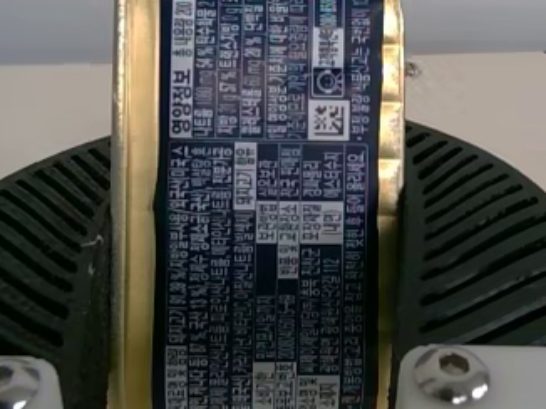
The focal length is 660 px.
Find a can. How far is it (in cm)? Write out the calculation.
Pixel: (258, 111)
Edge pixels: (113, 182), (401, 185)
Apparent size = √((401 − 113)² + (185 − 182)²) = 288 px
Physical size ≈ 4.6 cm
Depth = focal length × physical size / apparent size = 660 × 4.6 / 288 = 10.5 cm
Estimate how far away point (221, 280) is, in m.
0.103
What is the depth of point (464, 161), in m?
0.114
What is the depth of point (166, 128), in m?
0.102
